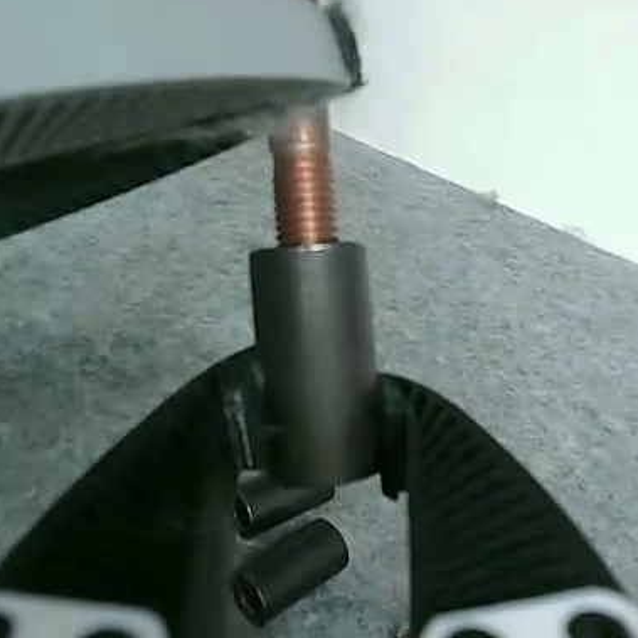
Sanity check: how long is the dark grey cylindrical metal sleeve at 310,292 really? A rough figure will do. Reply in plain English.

34 mm or so.

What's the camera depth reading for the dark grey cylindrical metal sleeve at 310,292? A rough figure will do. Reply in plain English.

The dark grey cylindrical metal sleeve at 310,292 sits about 108 mm away.

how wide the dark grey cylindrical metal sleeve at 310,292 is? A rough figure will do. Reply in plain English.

I'd put it at 16 mm.

